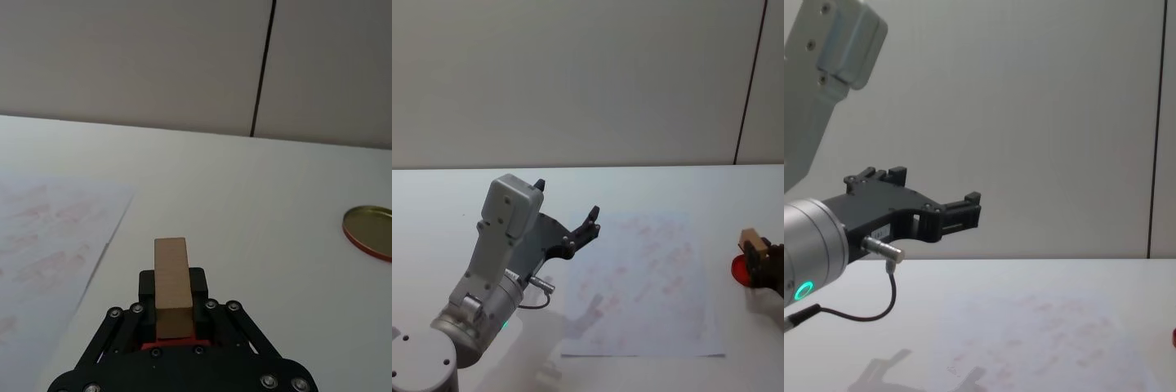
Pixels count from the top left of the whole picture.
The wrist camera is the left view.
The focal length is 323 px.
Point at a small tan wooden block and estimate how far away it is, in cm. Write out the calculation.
Pixel: (173, 281)
Edges: (171, 237), (175, 338)
Span in the image = √((175 − 171)² + (338 − 237)²) = 101 px
Physical span ≈ 5.1 cm
Depth = focal length × physical span / span in the image = 323 × 5.1 / 101 = 16.3 cm
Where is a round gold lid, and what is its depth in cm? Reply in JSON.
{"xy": [383, 232], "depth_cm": 27.1}
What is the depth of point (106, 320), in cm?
14.1
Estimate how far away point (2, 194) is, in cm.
32.0
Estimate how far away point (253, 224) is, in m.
0.286
